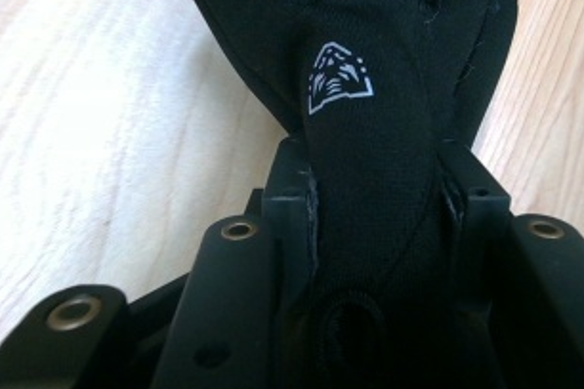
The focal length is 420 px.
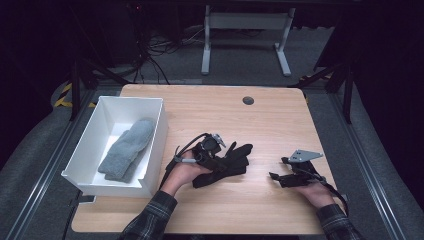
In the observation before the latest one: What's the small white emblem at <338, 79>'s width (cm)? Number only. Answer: 1.4
